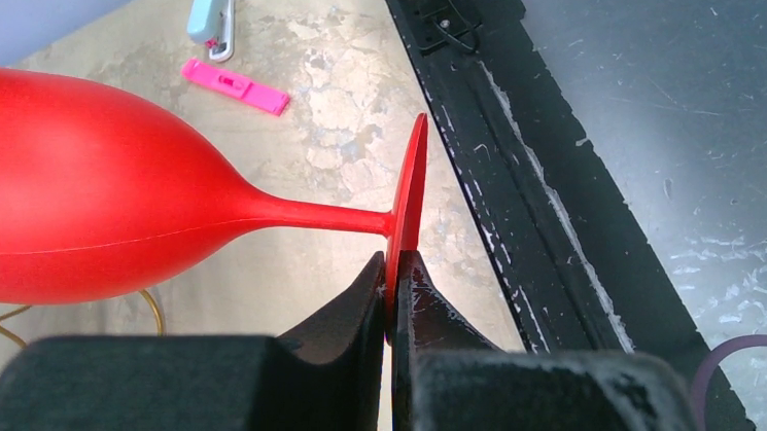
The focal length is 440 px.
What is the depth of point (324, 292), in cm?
38.9
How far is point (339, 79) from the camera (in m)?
0.476
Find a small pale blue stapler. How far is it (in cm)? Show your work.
Position in the image: (212, 14)
Edge pixels: (189, 19), (233, 21)
Span in the image = sqrt((233 - 189)^2 + (21 - 19)^2) = 44 px
Real span ≈ 5.3 cm
Distance = focal length * real span / span in the image = 440 * 5.3 / 44 = 53.0 cm
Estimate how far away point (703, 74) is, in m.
0.359
